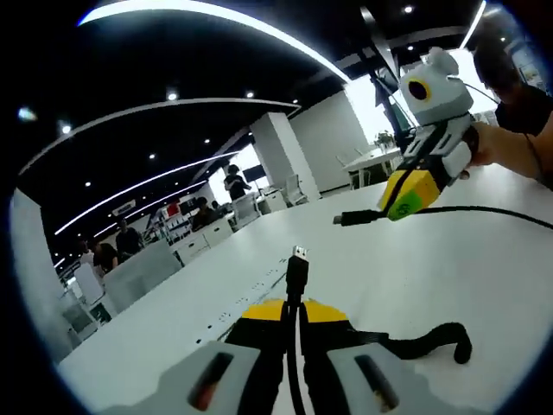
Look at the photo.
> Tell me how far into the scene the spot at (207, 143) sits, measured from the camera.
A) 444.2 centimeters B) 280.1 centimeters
A
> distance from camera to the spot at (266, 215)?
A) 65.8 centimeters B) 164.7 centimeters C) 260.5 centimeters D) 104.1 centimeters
D
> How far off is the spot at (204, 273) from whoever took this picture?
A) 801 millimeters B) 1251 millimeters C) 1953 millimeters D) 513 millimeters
D
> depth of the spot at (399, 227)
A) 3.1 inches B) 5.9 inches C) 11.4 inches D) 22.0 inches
C
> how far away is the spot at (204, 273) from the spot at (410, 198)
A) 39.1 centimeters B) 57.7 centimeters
B
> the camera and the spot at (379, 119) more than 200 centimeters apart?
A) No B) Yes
B
